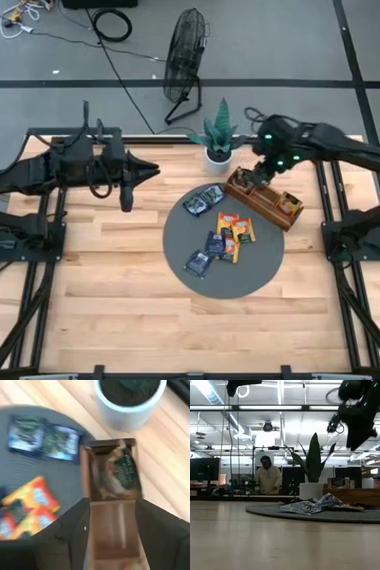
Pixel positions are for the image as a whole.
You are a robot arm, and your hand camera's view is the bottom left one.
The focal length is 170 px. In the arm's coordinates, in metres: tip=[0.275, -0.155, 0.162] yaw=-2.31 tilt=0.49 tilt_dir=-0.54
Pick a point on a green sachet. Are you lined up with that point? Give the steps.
Green sachet: pixel (121, 472)
Going straight down, the gripper lands at: (115, 500)
Gap right in the picture ~ 0.008 m
Gap up in the picture ~ 0.034 m
Picture right, in the arm's axes = (cos(yaw), sin(yaw)) = (cos(-2.31), sin(-2.31)) = (-0.674, -0.739)
Picture up, in the arm's axes = (-sin(yaw), cos(yaw)) = (0.739, -0.674)
Move = gap right * picture right + gap up * picture up = 0.008 * (-0.674, -0.739) + 0.034 * (0.739, -0.674) = (0.020, -0.029) m
Target = tip + move = (0.275, -0.155) + (0.020, -0.029) = (0.295, -0.184) m
Distance to move = sqrt(0.020**2 + (-0.029)**2) = 0.035 m
Lined up (within 0.02 m)? 0.035 >= 0.02, so no
